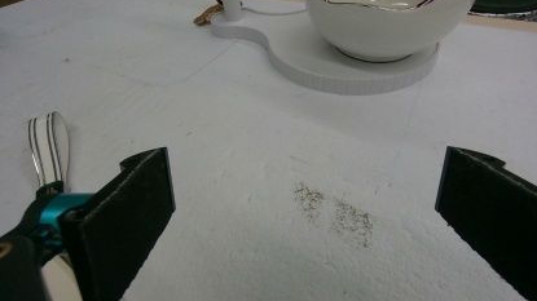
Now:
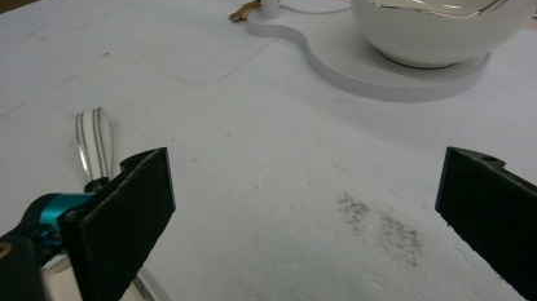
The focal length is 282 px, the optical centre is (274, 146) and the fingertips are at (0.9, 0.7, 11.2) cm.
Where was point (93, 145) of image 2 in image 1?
[47, 150]
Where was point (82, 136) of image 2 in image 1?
[34, 141]
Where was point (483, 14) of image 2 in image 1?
[421, 7]
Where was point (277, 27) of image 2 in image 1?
[240, 29]
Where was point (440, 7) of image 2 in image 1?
[390, 4]
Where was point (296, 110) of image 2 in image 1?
[257, 107]
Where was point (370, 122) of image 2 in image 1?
[328, 114]
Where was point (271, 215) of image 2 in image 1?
[228, 207]
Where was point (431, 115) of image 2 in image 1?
[386, 106]
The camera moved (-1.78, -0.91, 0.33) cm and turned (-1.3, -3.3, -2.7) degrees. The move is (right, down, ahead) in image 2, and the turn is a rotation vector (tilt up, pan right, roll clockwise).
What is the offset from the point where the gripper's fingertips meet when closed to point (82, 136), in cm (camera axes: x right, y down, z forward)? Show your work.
Same point in image 1: (34, 141)
Lens distortion: small
Without the rotation = (34, 141) rotated by (1.3, 3.3, 2.7) degrees = (61, 125)
Disparity in x = 61 - 82 = -21 px
Pixels from centre = 61 - 274 = -213 px
Depth = (focal length × move right - pixels from centre × move ahead) / disparity = (282 × (-1.78) - (-213) × 0.33) / (-21) = (-501.96 - (-70.29)) / (-21) = -431.67 / (-21) = 20.6 cm
Right of the camera ≈ -14.2 cm
Down from the camera ≈ -0.8 cm
From the fingertips = (right, down, depth) - fingertips = (-14.2, -0.8, 20.6) - (0.9, 0.7, 11.2) = (-15.1, -1.5, 9.4) cm
Between the fingers? no
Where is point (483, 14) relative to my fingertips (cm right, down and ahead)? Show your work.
Same point in image 1: (421, 7)
Lens distortion: small
Without the rotation = (421, 7) rotated by (1.3, 3.3, 2.7) degrees = (451, 2)
Disparity in x = 451 - 483 = -32 px
Pixels from centre = 451 - 274 = 177 px
Depth = (focal length × move right - pixels from centre × move ahead) / disparity = (282 × (-1.78) - 177 × 0.33) / (-32) = (-501.96 - 58.41) / (-32) = -560.37 / (-32) = 17.5 cm
Right of the camera ≈ 13.1 cm
Down from the camera ≈ -8.3 cm
From the fingertips = (right, down, depth) - fingertips = (13.1, -8.3, 17.5) - (0.9, 0.7, 11.2) = (12.2, -9.0, 6.3) cm
Between the fingers? no
